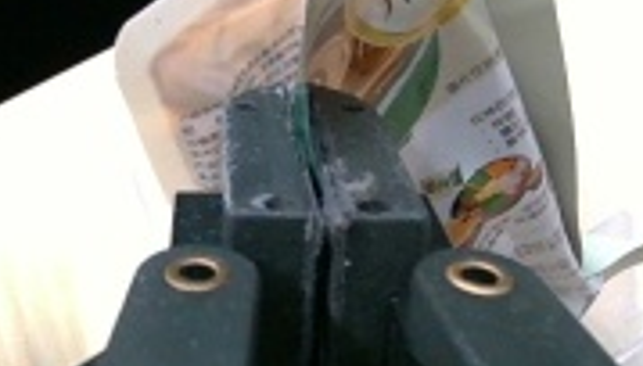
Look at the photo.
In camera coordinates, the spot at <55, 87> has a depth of 442 mm.
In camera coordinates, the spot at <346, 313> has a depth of 80 mm.
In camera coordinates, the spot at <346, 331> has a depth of 81 mm.
